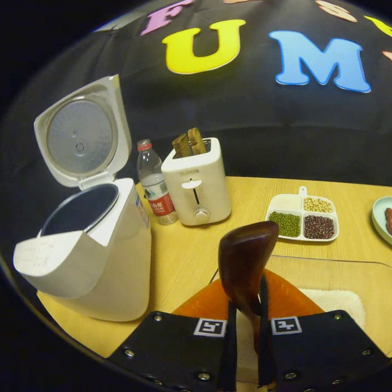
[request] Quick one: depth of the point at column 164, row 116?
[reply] 632 mm.
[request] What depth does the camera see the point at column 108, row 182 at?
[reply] It's roughly 371 mm from the lens.
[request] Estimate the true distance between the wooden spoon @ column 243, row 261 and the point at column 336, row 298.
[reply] About 219 mm apart.
